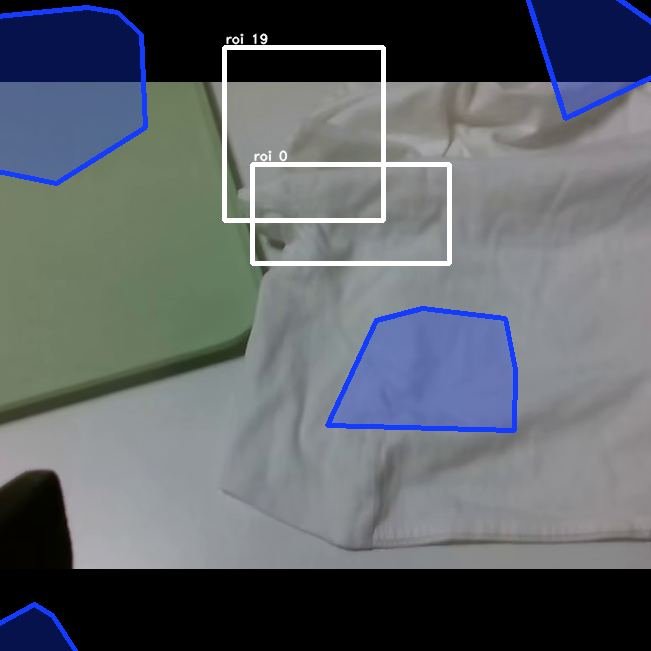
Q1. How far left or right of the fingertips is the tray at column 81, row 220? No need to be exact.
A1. left by 0.18 meters

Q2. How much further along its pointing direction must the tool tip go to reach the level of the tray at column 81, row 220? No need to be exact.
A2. 0.33 meters

